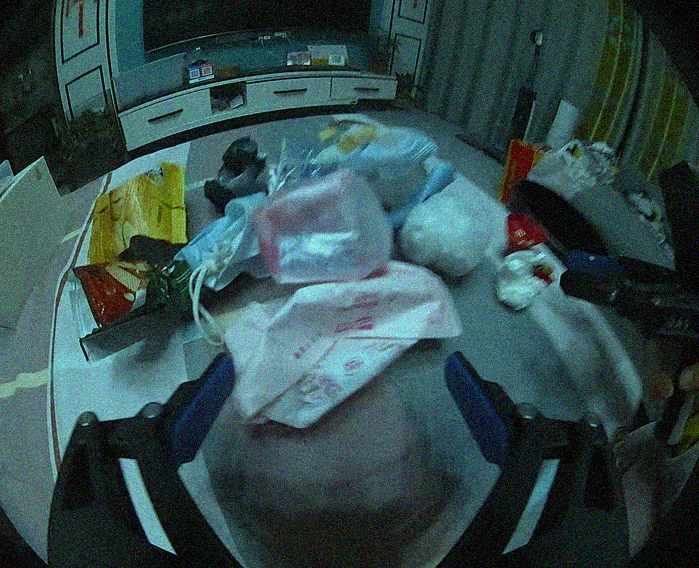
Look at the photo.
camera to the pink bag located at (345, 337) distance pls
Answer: Around 13.8 centimeters.
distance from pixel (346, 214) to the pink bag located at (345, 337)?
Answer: Around 6.5 centimeters.
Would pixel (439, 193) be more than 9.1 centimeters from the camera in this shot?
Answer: Yes.
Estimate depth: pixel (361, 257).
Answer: Around 14.3 centimeters.
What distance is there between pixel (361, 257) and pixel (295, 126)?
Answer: Around 40.6 centimeters.
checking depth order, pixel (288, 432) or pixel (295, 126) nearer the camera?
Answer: Pixel (288, 432).
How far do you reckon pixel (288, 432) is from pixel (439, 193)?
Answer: Around 19.6 centimeters.
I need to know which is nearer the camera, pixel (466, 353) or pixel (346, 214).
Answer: Pixel (346, 214).
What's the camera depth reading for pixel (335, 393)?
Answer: Around 12.4 centimeters.
